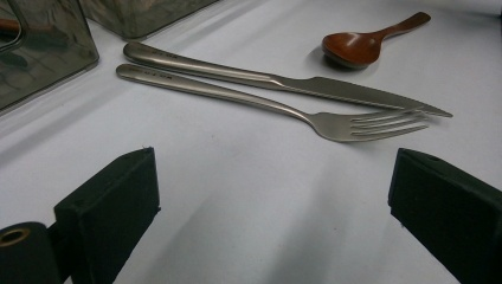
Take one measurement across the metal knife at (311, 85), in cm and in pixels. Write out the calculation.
Physical span: about 22.9 cm
Edges: (123, 50), (445, 111)
Apparent span = sqrt((445 - 123)^2 + (111 - 50)^2) = 328 px
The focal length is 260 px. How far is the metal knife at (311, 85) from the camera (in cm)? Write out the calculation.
Distance from the camera = focal length * physical span / apparent span = 260 * 22.9 / 328 = 18.2 cm
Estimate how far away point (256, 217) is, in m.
0.124
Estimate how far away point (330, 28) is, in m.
0.247
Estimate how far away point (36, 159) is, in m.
0.126
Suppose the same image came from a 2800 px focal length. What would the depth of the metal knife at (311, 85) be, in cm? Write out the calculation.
Distance from the camera = focal length * physical span / apparent span = 2800 * 22.9 / 328 = 195.5 cm
